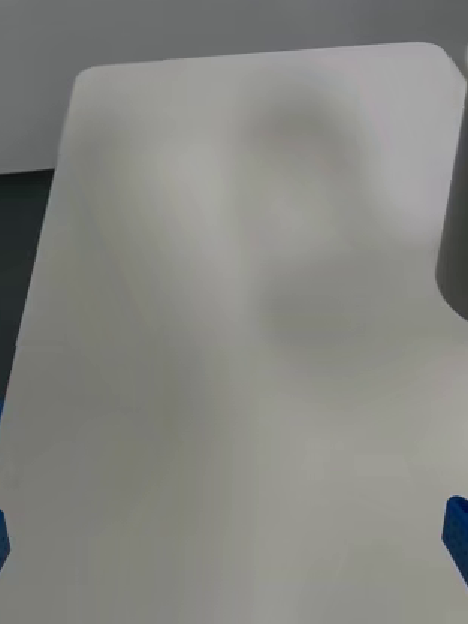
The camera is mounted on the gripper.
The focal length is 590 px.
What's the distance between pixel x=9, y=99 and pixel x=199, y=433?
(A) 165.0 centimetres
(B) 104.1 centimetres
A
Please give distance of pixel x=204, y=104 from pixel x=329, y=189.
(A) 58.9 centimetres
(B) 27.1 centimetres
B
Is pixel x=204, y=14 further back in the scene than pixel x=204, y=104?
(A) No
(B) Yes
B
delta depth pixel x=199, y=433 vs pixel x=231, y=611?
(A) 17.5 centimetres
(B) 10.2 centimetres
B
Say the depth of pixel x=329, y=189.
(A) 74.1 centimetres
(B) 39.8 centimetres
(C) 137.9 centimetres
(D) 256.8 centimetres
A
